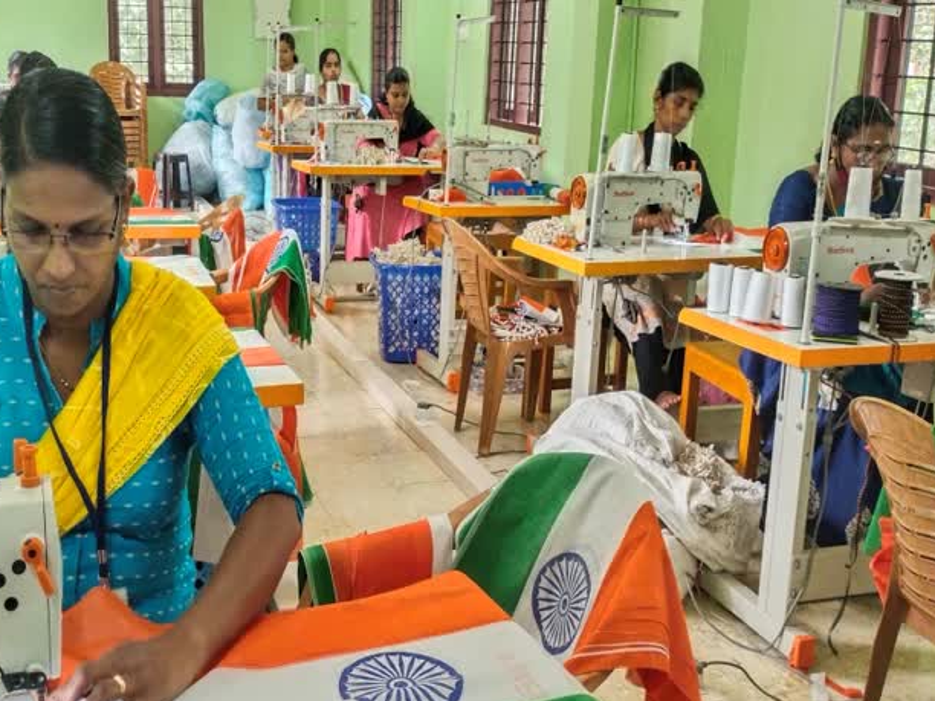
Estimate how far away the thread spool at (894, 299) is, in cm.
287.1
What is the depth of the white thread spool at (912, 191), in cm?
314.1
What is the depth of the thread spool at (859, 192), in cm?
307.6
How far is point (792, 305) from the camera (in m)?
2.912
